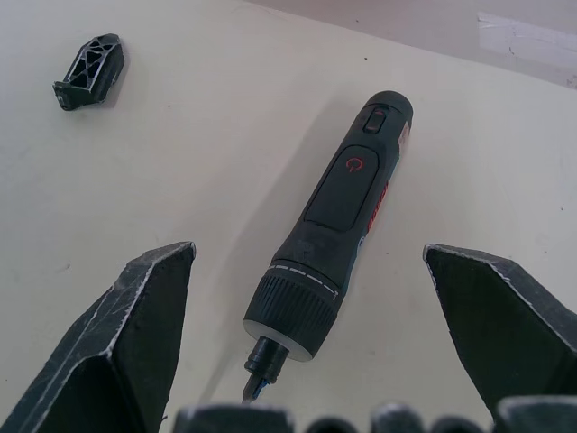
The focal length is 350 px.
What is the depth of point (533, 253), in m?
0.18
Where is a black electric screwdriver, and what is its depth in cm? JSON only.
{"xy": [335, 248], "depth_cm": 14.6}
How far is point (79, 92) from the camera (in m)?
0.20
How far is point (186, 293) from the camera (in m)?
0.10
